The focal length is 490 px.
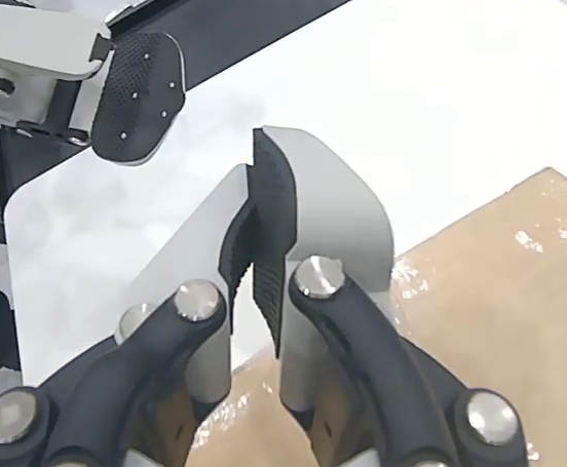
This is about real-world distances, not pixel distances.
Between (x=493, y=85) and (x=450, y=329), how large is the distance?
32.0 centimetres

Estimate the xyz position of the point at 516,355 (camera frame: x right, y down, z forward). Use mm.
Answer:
(84, 46, 191)

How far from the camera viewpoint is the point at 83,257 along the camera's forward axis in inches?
18.92

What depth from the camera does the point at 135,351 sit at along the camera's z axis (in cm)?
8.6

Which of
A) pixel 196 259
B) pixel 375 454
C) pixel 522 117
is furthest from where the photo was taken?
pixel 522 117

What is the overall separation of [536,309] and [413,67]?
12.95 inches

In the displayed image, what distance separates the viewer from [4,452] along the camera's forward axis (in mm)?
78

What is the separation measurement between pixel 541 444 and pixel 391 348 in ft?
0.42

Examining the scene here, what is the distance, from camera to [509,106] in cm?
42.9

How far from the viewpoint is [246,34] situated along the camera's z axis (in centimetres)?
83.6

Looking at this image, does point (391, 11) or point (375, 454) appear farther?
point (391, 11)

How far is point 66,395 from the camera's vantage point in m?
0.09

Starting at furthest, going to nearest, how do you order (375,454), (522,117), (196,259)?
(522,117) → (196,259) → (375,454)

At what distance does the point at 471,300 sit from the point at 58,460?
0.544ft

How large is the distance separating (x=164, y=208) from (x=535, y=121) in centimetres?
34.3

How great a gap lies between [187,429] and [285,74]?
0.46 meters

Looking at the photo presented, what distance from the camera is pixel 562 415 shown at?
18.1 centimetres

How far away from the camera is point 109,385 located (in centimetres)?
8.2

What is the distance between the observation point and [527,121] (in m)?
0.42

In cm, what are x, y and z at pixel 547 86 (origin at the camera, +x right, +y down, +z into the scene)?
(23.2, -12.0, 42.5)

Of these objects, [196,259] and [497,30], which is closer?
[196,259]

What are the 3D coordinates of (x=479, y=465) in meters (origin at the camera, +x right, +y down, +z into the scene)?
(0.027, 0.033, 0.076)
